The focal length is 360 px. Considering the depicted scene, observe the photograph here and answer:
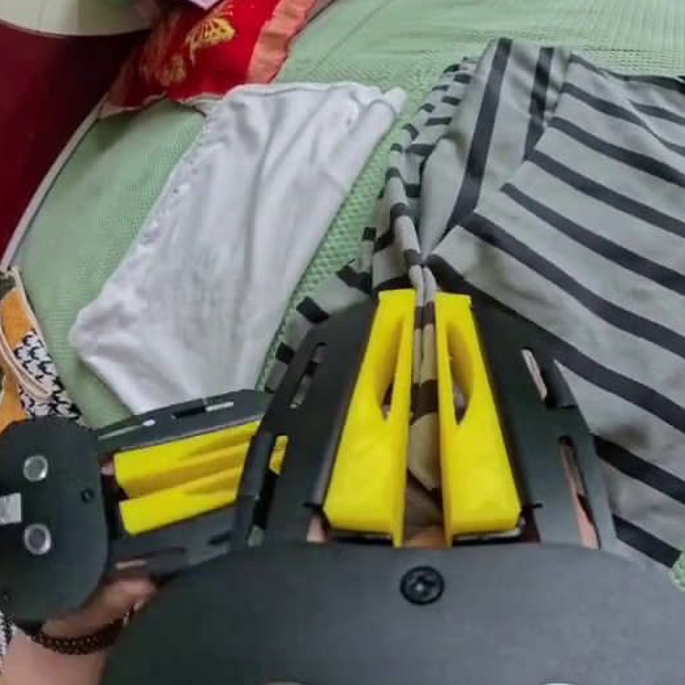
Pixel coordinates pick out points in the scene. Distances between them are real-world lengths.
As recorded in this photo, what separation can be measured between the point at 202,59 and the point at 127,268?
28.5 centimetres

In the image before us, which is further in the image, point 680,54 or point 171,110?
point 171,110

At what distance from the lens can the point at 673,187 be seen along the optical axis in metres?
0.13

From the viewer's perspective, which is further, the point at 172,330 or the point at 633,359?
the point at 172,330

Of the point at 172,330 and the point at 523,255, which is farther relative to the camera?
the point at 172,330

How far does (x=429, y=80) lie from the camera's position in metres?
0.26

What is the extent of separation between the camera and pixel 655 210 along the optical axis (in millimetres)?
133

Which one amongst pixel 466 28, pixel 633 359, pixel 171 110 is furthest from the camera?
pixel 171 110

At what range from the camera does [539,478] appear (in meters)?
0.06

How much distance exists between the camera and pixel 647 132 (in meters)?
0.14

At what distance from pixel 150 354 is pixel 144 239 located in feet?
0.38

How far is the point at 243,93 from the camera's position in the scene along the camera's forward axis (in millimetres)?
315

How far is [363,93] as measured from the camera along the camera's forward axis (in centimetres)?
27.4

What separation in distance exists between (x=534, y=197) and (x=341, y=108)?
0.20 m

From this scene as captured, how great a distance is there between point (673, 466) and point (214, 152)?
0.43 m

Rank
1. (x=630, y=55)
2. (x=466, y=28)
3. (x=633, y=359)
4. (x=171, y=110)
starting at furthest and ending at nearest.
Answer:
1. (x=171, y=110)
2. (x=466, y=28)
3. (x=630, y=55)
4. (x=633, y=359)

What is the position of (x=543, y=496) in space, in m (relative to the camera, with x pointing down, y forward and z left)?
(0.030, 0.058, -0.036)

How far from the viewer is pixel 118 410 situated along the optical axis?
309 mm

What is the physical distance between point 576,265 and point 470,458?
0.416 ft

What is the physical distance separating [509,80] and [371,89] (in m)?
0.14

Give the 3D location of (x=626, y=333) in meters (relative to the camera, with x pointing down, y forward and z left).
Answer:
(-0.002, 0.132, -0.128)

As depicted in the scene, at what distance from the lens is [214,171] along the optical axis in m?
0.32

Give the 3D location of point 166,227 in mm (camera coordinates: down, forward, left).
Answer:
(-104, 329, 174)
